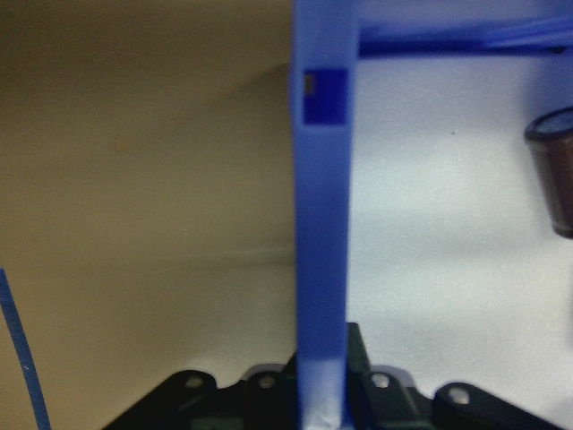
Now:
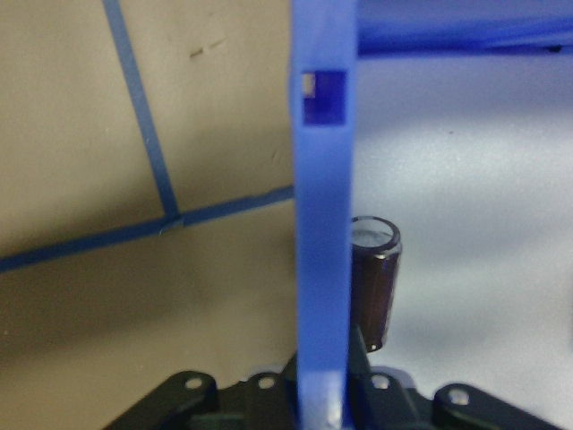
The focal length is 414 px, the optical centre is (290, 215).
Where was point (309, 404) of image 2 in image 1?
moved
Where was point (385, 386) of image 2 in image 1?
on the gripper
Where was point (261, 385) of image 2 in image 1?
on the gripper
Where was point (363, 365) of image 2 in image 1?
on the gripper
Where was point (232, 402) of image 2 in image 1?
on the gripper
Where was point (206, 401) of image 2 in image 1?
on the gripper
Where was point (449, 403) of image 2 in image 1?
on the gripper
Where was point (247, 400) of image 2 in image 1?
on the gripper
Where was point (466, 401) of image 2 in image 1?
on the gripper
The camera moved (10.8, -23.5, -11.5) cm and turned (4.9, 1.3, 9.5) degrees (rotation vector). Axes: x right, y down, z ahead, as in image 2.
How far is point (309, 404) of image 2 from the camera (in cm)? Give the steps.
Match in image 1: it moved, so can't triangulate
Depth by eye: about 10.5 cm
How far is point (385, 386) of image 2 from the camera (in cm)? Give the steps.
Match in image 1: it moves with the camera, so can't triangulate
Depth by eye: about 11.0 cm
